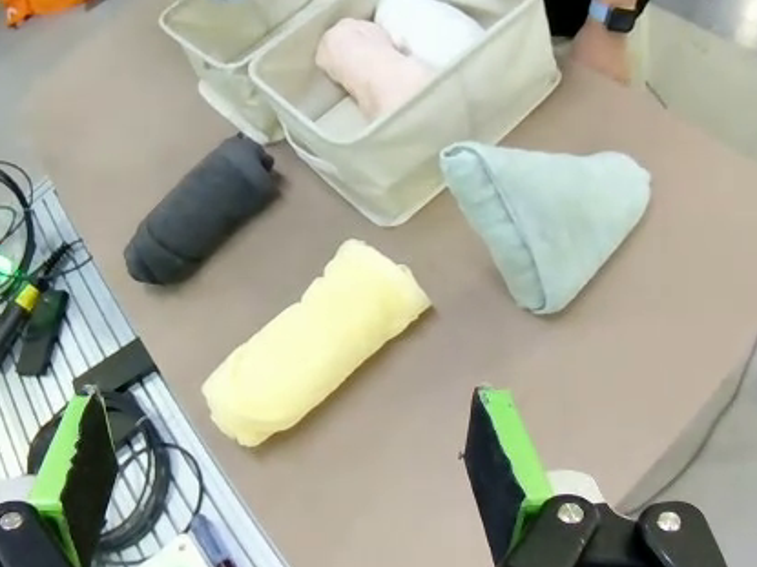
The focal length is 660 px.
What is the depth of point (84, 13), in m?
3.32
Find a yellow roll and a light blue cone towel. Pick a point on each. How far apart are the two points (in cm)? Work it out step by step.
Yellow roll: at (365, 298), depth ≈ 59.1 cm
Light blue cone towel: at (553, 216), depth ≈ 50.4 cm
Gap in the image plane ≈ 16.2 cm
Depth gap = 59.1 − 50.4 = 8.7 cm
Distance = √(gap in the image plane² + depth gap²) = √(16.2² + 8.7²) = 18.4 cm
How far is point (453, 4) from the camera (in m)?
0.79
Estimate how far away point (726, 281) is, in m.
0.51
